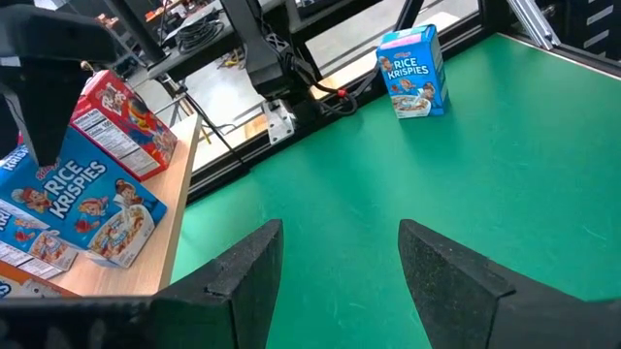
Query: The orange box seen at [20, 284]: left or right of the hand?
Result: Left
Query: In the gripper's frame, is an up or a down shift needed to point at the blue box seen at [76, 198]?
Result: Down
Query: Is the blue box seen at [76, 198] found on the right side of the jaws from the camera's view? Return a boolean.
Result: False
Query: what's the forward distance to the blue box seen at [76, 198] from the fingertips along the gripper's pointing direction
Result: 14.5 centimetres
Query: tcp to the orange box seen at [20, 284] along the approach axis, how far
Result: 10.7 centimetres
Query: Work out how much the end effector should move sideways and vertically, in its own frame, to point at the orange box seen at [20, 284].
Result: Left 24.4 centimetres; down 11.0 centimetres
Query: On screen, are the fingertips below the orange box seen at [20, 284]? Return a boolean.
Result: False
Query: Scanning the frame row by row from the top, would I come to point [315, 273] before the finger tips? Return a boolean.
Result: False
